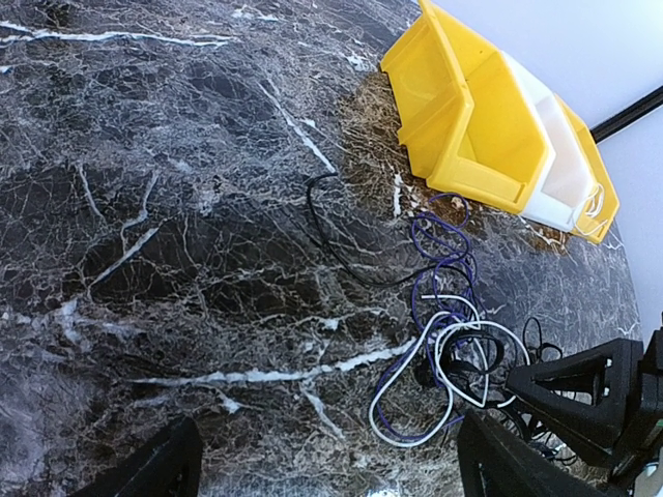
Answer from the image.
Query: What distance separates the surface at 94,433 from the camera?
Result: approx. 12.0 cm
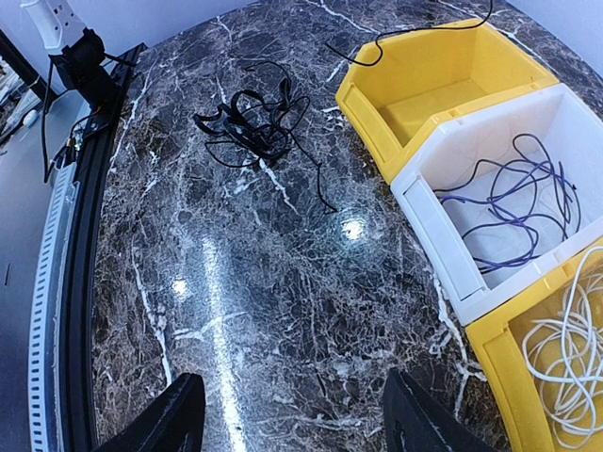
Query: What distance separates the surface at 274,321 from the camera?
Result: approx. 24.6 cm
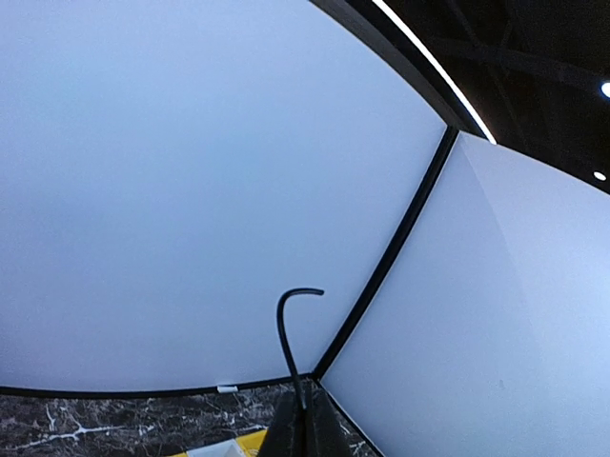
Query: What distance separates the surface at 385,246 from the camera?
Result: approx. 98.3 cm
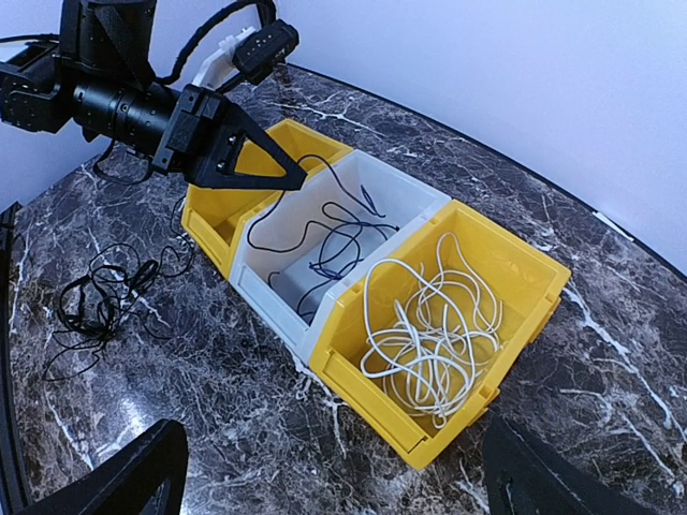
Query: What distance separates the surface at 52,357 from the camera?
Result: approx. 34.3 cm
